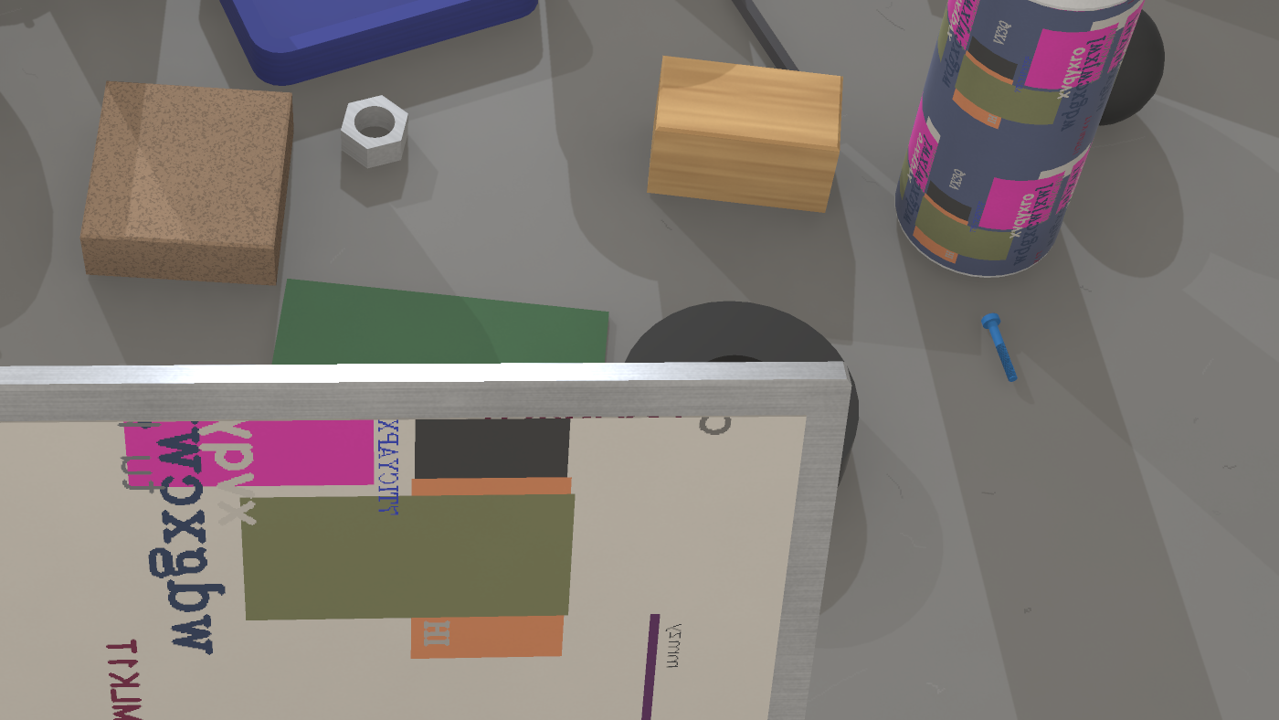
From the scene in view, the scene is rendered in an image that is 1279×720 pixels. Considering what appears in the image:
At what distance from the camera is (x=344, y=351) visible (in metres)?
0.758

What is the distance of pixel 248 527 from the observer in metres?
0.548

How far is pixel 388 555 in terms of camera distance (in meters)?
0.556

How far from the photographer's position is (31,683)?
57.1 cm

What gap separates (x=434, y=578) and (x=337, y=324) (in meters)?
0.215

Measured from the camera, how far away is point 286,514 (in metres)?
0.546

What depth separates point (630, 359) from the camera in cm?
74.5

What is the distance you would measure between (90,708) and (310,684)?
50 millimetres

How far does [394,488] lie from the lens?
1.786ft

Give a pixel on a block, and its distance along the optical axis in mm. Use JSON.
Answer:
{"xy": [745, 134], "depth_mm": 777}

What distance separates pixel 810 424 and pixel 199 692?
15.4cm

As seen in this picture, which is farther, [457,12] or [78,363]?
[457,12]

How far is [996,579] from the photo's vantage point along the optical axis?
0.736m

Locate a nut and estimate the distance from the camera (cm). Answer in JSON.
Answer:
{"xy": [378, 117], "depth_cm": 80.5}

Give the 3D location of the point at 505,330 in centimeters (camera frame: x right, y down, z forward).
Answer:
(-4.1, -0.9, 76.7)

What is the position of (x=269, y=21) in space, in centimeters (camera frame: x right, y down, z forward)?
(-12.0, -11.0, 82.6)

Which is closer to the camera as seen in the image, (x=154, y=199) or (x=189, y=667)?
(x=189, y=667)

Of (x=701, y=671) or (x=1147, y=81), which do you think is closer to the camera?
(x=701, y=671)

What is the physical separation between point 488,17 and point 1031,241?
19.4 centimetres
